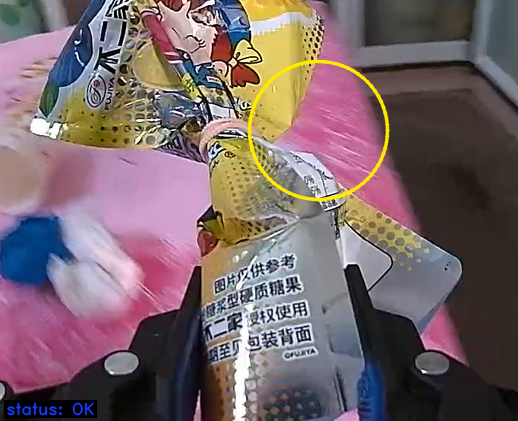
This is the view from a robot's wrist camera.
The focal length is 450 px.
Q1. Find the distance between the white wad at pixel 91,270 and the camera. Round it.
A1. 27 centimeters

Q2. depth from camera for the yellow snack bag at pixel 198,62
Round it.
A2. 14 centimeters

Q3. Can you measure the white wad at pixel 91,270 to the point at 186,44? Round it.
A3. 18 centimeters

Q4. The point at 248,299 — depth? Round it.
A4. 10 centimeters

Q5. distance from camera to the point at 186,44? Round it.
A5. 14 centimeters

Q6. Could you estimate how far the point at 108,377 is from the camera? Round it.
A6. 8 centimeters

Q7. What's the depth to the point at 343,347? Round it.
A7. 9 centimeters

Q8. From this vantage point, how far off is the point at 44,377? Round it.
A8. 25 centimeters

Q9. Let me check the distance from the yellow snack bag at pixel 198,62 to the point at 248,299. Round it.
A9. 8 centimeters

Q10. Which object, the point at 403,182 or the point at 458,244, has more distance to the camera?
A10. the point at 403,182

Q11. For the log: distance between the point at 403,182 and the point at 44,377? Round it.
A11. 104 centimeters

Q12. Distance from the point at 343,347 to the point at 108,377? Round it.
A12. 5 centimeters

